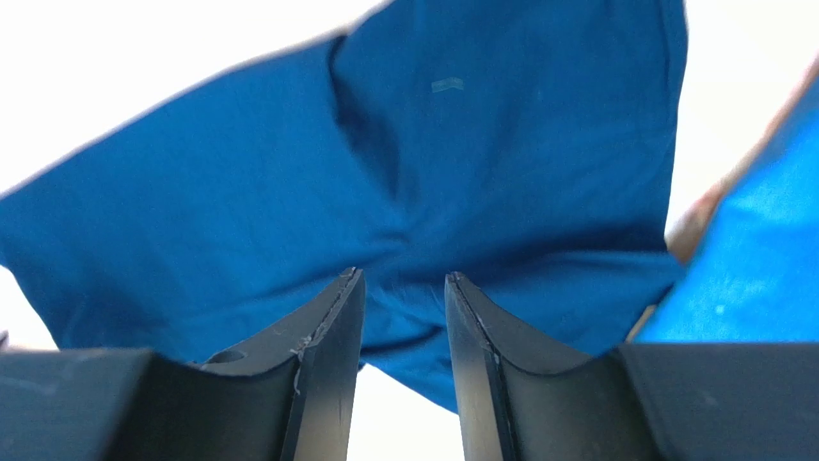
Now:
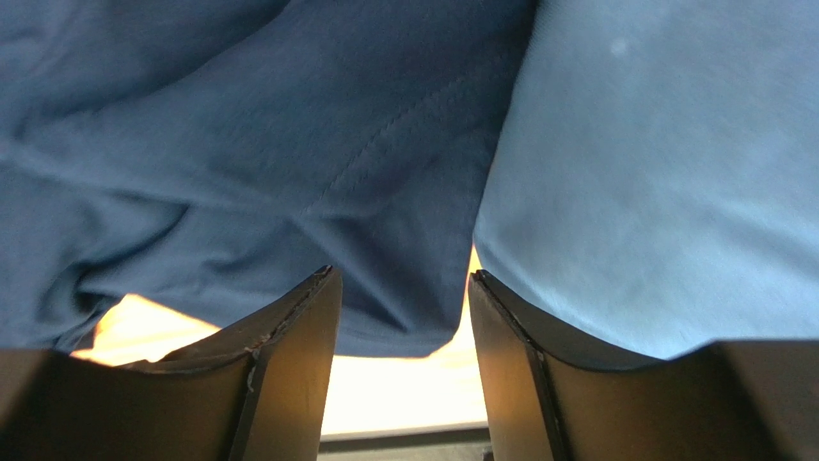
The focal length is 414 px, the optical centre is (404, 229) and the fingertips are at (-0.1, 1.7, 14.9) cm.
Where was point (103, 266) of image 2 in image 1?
[374, 349]
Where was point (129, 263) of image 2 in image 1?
[393, 352]
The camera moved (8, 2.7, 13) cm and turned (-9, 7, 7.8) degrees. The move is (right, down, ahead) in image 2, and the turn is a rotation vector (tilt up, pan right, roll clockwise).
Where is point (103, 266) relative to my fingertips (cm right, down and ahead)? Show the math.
Match in image 1: (374, 349)
Lens distortion: small
With the camera's turn undone = (374, 349) rotated by (9, -7, -7.8) degrees = (336, 289)
Disparity in x = 336 - 103 = 233 px
Pixels from centre = 336 - 404 = -68 px
Depth = (focal length * move right - pixels from centre * move ahead) / disparity = (414 * 8 - (-68) * 13) / 233 = (3312 - (-884)) / 233 = 4196 / 233 = 18.0 cm
Right of the camera: about -13.3 cm
Down from the camera: about 1.6 cm
Offset = (right, down, depth) - fingertips = (-13.3, 1.6, 18.0) - (-0.1, 1.7, 14.9) = (-13.2, -0.1, 3.1) cm
Between the fingers? no
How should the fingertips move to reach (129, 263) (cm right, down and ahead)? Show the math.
Match in image 1: (393, 352)
Lens distortion: small
With the camera's turn undone = (393, 352) rotated by (9, -7, -7.8) degrees = (355, 288)
Disparity in x = 355 - 129 = 226 px
Pixels from centre = 355 - 404 = -49 px
Depth = (focal length * move right - pixels from centre * move ahead) / disparity = (414 * 8 - (-49) * 13) / 226 = (3312 - (-637)) / 226 = 3949 / 226 = 17.5 cm
Right of the camera: about -11.8 cm
Down from the camera: about 1.5 cm
Offset = (right, down, depth) - fingertips = (-11.8, 1.5, 17.5) - (-0.1, 1.7, 14.9) = (-11.7, -0.2, 2.6) cm
Between the fingers? no
